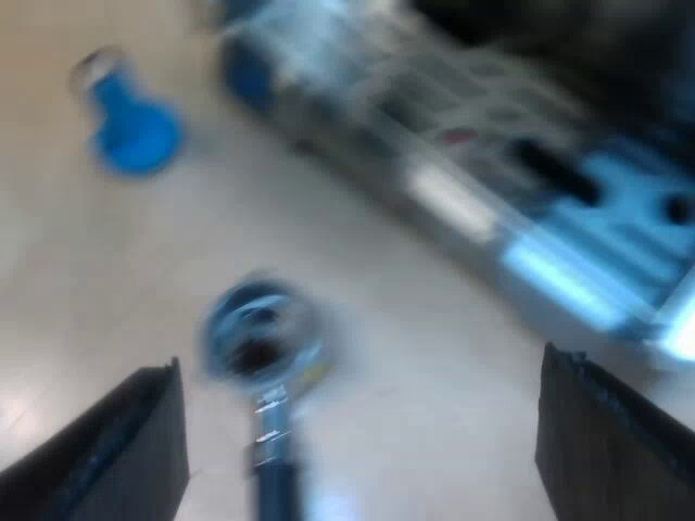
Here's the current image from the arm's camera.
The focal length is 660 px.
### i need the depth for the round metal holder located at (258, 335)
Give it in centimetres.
34.1 centimeters

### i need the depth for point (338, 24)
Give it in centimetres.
37.5 centimeters

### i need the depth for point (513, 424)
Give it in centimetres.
34.5 centimeters

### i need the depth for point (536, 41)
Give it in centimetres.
36.4 centimeters

